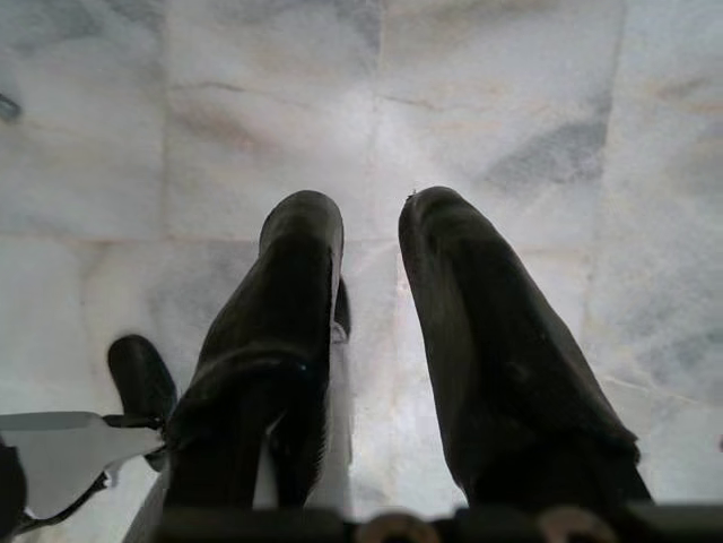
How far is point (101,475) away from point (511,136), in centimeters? That's roughly 62.8 cm.
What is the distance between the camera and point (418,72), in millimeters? 610 mm, roughly.
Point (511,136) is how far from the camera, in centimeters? Point (511,136) sits about 62.1 cm away.
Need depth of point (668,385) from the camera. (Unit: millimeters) 651 mm, roughly.
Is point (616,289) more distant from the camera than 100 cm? No
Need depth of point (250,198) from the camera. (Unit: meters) About 0.615 m from the camera.
